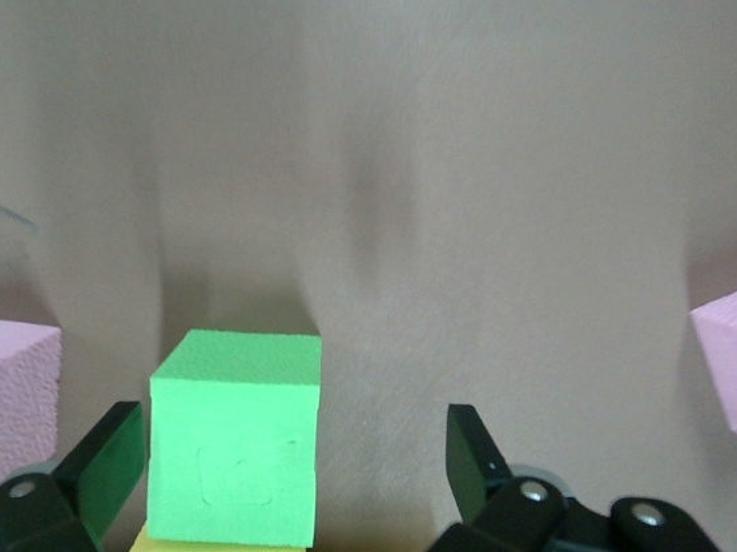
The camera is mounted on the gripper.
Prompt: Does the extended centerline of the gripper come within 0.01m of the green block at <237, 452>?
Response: No

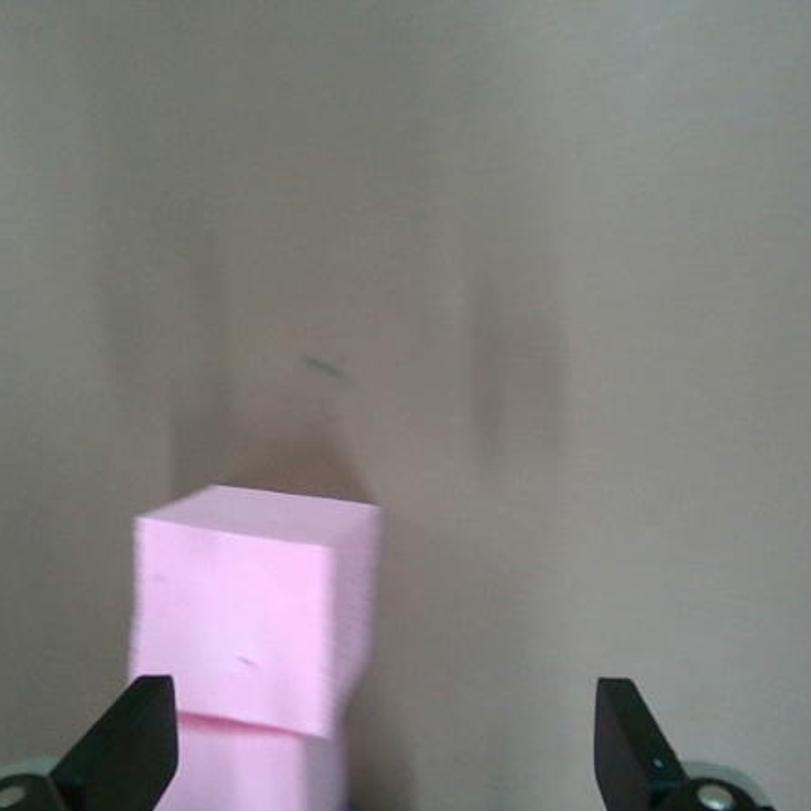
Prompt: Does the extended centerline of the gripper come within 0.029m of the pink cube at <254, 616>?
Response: No

